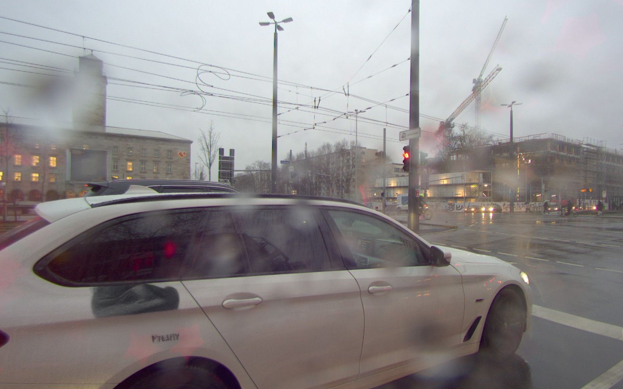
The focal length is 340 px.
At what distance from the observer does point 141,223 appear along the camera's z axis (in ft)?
6.34

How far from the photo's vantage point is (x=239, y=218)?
2.13 metres

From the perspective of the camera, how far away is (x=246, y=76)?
1.97 metres

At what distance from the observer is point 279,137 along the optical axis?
23214 millimetres

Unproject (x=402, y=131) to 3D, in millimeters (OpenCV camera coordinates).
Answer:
(4021, -2643, 14982)

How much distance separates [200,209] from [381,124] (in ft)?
46.3

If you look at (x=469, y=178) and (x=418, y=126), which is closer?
(x=418, y=126)

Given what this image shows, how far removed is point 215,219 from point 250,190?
0.53 meters

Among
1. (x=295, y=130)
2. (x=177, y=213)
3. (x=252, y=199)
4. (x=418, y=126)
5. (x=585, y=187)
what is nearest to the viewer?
(x=177, y=213)

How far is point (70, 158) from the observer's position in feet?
150

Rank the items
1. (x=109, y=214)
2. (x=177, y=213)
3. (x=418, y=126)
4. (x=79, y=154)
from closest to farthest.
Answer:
(x=109, y=214) < (x=177, y=213) < (x=418, y=126) < (x=79, y=154)

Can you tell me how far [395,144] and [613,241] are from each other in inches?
321

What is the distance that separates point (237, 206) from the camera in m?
2.13

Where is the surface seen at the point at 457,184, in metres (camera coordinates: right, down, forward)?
(32.68, -2.15, 76.29)

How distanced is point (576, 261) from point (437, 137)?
25.1ft

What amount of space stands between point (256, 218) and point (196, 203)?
395 mm

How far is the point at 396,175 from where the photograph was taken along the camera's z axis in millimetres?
15209

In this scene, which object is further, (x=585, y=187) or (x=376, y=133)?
(x=585, y=187)

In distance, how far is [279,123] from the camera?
22.8 m

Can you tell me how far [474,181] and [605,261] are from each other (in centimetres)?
7042

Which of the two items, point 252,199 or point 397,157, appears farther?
point 397,157

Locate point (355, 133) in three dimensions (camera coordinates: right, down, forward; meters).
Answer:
(1.98, -2.60, 15.21)

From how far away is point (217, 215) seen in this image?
2.06 metres
